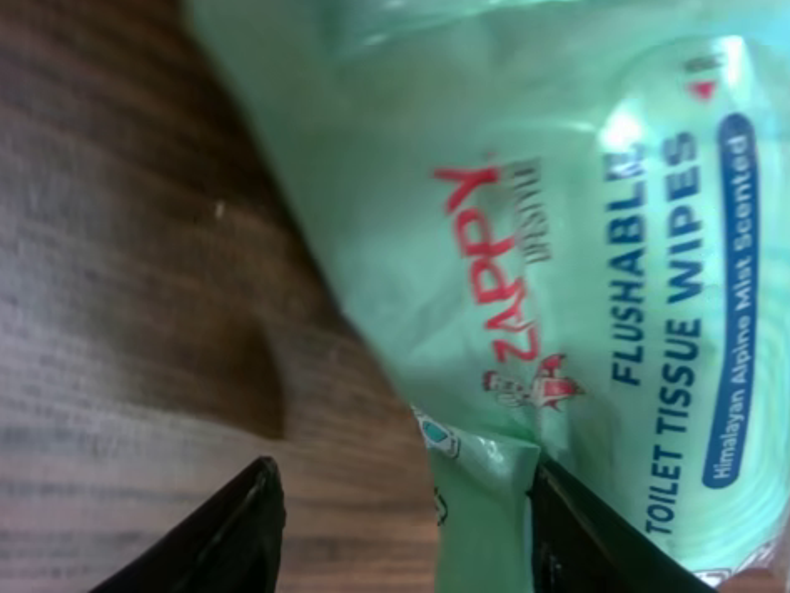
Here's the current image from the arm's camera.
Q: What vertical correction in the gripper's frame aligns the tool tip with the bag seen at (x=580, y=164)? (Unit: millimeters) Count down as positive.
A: -55
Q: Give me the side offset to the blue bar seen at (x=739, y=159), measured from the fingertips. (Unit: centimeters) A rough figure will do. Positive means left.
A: -5
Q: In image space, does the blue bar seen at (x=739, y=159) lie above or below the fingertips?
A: above
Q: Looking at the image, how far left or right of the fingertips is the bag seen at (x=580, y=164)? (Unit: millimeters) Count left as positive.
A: -25
